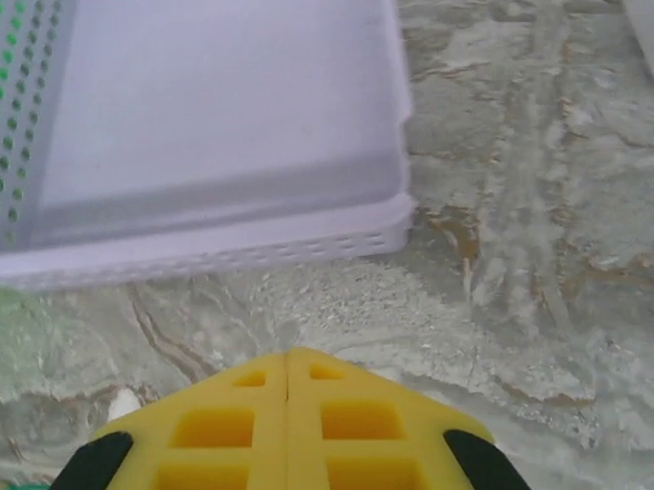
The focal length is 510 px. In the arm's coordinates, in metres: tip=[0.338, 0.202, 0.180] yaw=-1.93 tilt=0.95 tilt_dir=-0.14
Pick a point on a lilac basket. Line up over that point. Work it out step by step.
Lilac basket: at (228, 43)
Where the gripper would land: (390, 415)
Error right in the image ~ -0.084 m
Error up in the image ~ 0.240 m
Image right, in the arm's axes = (cos(yaw), sin(yaw)) = (cos(-1.93), sin(-1.93)) = (-0.352, -0.936)
Image up, in the arm's axes = (-sin(yaw), cos(yaw)) = (0.936, -0.352)
Move = error right * image right + error up * image up = -0.084 * (-0.352, -0.936) + 0.240 * (0.936, -0.352) = (0.254, -0.006) m
Goal = tip + move = (0.338, 0.202) + (0.254, -0.006) = (0.592, 0.196) m
Distance to move = sqrt(0.254**2 + (-0.006)**2) = 0.254 m
Already lined up (within 0.02 m)? 0.254 >= 0.02, so no
